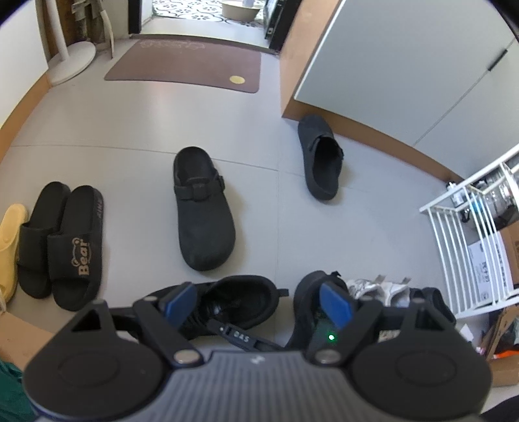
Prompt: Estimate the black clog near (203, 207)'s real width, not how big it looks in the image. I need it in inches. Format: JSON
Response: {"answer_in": 4.1}

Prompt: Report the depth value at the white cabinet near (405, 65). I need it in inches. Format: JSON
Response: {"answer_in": 16.9}

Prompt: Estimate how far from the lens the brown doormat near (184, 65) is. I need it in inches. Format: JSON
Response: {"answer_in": 27.5}

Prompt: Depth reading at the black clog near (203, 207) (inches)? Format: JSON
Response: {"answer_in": 17.2}

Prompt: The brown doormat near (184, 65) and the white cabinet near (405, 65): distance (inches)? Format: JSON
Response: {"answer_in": 28.8}

